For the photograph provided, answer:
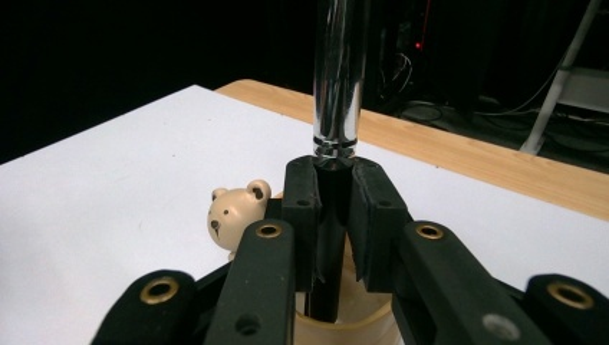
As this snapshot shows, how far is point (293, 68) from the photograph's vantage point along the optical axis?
141.9 centimetres

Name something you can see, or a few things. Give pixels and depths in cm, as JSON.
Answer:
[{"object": "holder", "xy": [345, 327], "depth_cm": 9.5}, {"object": "bear", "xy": [234, 212], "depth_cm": 11.5}]

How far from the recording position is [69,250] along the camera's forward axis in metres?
0.244

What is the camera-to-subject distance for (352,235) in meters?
0.088

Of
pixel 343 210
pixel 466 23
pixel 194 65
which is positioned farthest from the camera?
pixel 466 23

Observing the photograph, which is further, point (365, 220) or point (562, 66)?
point (562, 66)

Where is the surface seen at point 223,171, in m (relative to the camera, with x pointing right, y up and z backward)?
(-0.080, 0.001, -0.311)

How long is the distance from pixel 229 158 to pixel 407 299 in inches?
11.13

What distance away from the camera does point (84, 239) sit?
25.3 centimetres

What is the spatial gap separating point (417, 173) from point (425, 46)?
5.602ft

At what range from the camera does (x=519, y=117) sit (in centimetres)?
159.9

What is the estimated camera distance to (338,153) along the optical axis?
84 millimetres

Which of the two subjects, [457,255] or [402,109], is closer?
[457,255]

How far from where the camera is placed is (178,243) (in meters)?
0.240

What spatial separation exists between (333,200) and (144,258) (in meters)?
0.199

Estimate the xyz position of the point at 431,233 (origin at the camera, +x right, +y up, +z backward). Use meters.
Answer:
(0.028, -0.013, -0.068)

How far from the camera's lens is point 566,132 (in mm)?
1518

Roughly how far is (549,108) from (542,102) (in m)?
0.275
